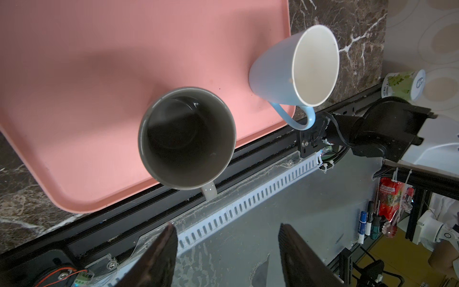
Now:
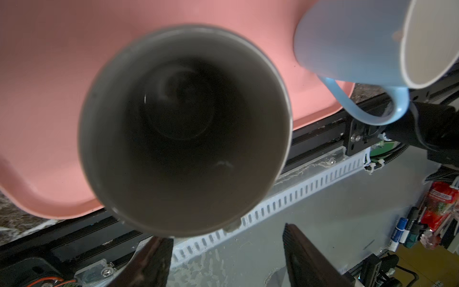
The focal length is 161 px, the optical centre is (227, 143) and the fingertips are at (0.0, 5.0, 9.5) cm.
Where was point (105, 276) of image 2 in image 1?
[110, 269]
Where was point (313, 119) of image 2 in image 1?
[267, 131]
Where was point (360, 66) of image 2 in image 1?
[280, 96]
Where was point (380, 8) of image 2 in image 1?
[282, 67]
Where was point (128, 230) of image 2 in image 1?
[130, 227]
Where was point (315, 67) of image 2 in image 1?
[263, 96]
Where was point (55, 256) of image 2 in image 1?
[70, 250]
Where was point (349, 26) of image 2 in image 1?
[272, 74]
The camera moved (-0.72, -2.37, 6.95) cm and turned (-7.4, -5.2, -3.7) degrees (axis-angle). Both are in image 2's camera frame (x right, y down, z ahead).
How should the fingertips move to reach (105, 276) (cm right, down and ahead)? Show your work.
Match in image 1: (110, 269)
Lens distortion: small
Without the rotation = (110, 269) rotated by (7.4, 5.2, 3.7) degrees = (133, 226)
Parallax in y = 226 − 276 = -50 px
Pixels from centre = 226 − 143 = 83 px
Depth = (focal length × move down − pixels from centre × move ahead) / parallax = (161 × (-2.37) − 83 × 6.95) / (-50) = (-381.57 − 576.85) / (-50) = -958.42 / (-50) = 19.2 cm
Right of the camera ≈ -14.6 cm
Down from the camera ≈ 14.9 cm
Offset = (right, down, depth) − fingertips = (-14.6, 14.9, 19.2) − (0.0, 5.0, 9.5) = (-14.6, 9.9, 9.7) cm
If I closed now, would that point be between the fingertips? no
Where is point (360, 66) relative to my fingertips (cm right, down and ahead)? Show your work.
Match in image 1: (280, 96)
Lens distortion: small
Without the rotation = (280, 96) rotated by (7.4, 5.2, 3.7) degrees = (304, 75)
Parallax in x = 304 − 360 = -56 px
Pixels from centre = 304 − 227 = 77 px
Depth = (focal length × move right − pixels from centre × move ahead) / parallax = (161 × (-0.72) − 77 × 6.95) / (-56) = (-115.92 − 535.15) / (-56) = -651.07 / (-56) = 11.6 cm
Right of the camera ≈ 9.7 cm
Down from the camera ≈ -5.2 cm
Offset = (right, down, depth) − fingertips = (9.7, -5.2, 11.6) − (0.0, 5.0, 9.5) = (9.7, -10.2, 2.1) cm
If I closed now, would that point be between the fingertips? no
